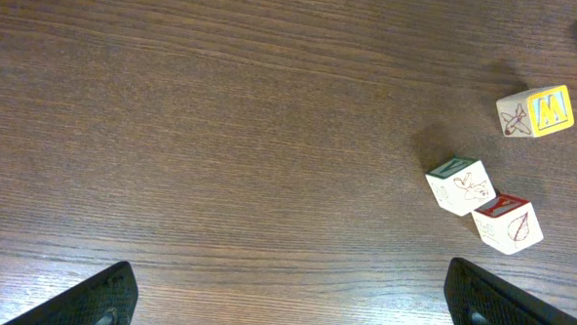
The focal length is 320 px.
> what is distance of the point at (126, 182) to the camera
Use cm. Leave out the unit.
23.6
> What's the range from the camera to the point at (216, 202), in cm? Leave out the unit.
24.1
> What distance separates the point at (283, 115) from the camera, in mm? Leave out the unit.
237
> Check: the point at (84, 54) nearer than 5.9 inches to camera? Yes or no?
No
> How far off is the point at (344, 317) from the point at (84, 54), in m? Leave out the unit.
0.280
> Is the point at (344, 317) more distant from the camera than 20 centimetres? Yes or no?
Yes
